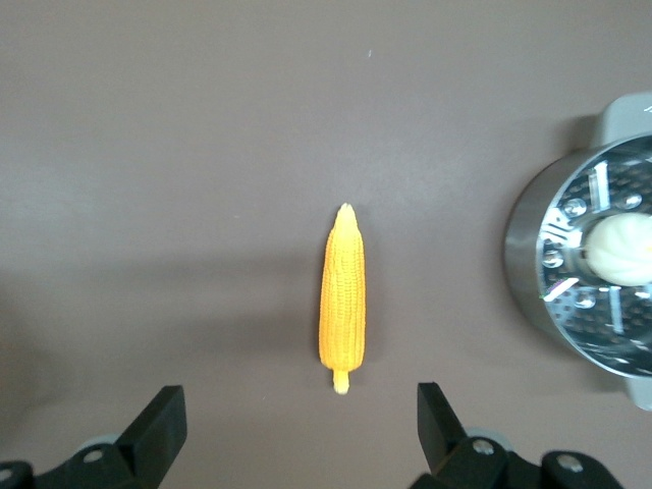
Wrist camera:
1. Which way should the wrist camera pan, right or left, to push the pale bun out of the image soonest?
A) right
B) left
B
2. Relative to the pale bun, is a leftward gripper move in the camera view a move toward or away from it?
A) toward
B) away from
B
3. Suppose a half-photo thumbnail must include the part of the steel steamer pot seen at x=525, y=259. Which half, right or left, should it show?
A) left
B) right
B
